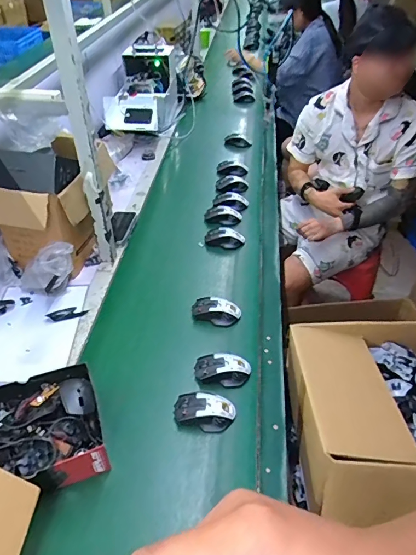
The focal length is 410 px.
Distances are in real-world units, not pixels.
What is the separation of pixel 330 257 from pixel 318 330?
0.574 metres

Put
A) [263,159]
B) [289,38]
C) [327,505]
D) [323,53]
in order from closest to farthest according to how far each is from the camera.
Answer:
[327,505], [263,159], [289,38], [323,53]

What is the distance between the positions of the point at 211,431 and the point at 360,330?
18.14 inches

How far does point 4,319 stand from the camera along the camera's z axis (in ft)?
3.287

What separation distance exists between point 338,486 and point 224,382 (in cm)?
28.5

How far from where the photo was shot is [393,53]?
1116 mm

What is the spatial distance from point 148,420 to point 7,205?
60.0cm

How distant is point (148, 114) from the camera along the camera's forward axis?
5.673 feet

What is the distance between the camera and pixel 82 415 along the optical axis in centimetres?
73.2

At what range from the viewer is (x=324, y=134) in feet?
4.813

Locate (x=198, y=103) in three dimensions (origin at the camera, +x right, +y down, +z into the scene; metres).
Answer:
(-0.049, -0.880, 2.089)

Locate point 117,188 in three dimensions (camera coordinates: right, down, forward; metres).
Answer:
(-0.323, -0.317, 1.470)

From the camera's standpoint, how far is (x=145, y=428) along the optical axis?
31.88 inches

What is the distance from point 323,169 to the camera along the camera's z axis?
1.569 m

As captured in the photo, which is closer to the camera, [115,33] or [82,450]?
[82,450]

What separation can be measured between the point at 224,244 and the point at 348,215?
491mm

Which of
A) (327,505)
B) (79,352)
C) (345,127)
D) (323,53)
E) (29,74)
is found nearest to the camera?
(327,505)

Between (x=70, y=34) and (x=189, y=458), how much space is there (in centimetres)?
83.3

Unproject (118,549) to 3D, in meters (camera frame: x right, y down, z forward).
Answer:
(-0.144, 0.437, 0.663)

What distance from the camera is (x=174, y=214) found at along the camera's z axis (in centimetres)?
133.9

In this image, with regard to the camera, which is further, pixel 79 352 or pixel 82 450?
pixel 79 352

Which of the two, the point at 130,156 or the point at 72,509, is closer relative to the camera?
the point at 72,509

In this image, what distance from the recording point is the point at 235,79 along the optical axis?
8.144 feet
